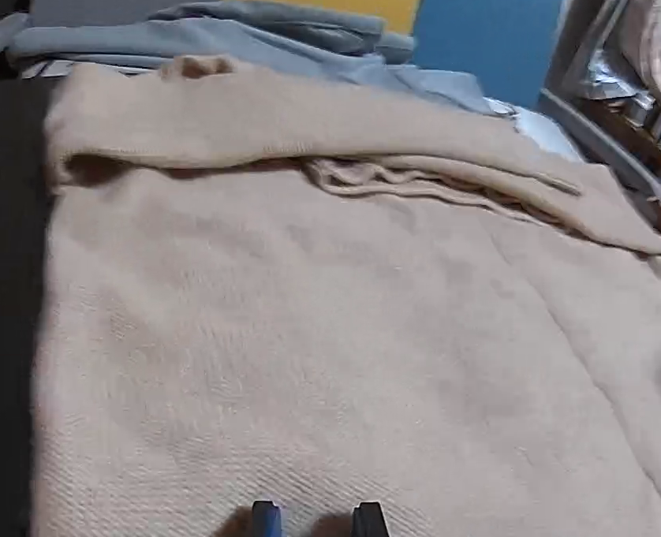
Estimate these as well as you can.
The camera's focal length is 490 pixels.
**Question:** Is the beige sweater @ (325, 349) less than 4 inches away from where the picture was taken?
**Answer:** nope

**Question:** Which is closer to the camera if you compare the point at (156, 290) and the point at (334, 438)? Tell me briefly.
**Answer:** The point at (334, 438).

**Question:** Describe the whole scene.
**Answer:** A large beige knit garment is spread over a dark surface, with its far part folded over. Grey-blue fabric lies behind it, near yellow and blue panels, and some clutter is visible at the right. Two dark gripper tips show at the bottom edge.

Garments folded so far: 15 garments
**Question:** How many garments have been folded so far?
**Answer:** 15 garments have been folded so far.

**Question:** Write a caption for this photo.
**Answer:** A beige knit garment lies partly folded in front of a robot gripper.

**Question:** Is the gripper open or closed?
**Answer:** It's open.

